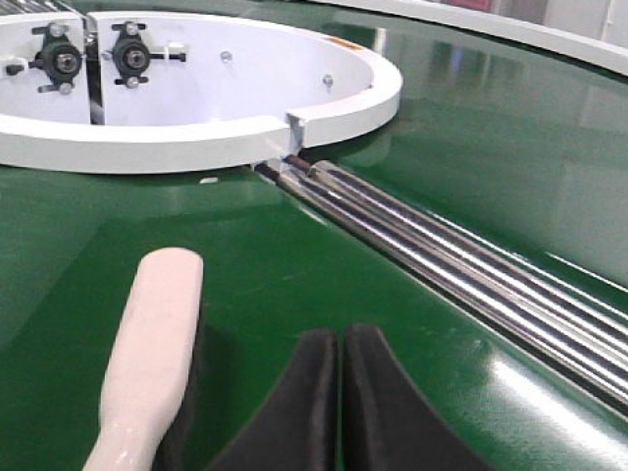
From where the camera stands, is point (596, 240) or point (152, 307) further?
point (596, 240)

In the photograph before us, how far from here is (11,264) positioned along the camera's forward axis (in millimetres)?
484

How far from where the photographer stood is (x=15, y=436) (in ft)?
1.138

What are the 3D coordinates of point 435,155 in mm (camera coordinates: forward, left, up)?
(754, -139, 92)

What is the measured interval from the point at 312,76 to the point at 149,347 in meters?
0.810

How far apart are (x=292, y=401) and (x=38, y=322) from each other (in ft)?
1.243

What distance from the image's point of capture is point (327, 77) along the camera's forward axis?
3.442 ft

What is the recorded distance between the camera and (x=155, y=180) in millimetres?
622

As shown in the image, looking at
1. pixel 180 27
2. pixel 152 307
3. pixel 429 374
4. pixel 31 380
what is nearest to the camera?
pixel 152 307

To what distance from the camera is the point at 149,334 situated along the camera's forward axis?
0.338 m

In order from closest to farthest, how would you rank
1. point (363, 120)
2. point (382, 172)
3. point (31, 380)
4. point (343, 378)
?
point (343, 378), point (31, 380), point (382, 172), point (363, 120)

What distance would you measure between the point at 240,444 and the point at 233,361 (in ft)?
1.105

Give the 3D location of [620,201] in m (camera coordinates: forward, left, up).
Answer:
(0.679, -0.316, 0.035)

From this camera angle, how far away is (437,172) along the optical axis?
711 millimetres

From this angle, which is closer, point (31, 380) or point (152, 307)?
point (152, 307)

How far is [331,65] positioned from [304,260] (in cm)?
59.2

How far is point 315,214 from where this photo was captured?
0.593 metres

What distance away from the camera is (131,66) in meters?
1.088

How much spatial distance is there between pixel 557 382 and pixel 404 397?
1.166ft

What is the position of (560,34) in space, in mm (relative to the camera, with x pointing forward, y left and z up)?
(1326, -499, 408)

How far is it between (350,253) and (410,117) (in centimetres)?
38.9

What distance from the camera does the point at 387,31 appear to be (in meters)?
1.380

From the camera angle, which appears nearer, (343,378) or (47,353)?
(343,378)
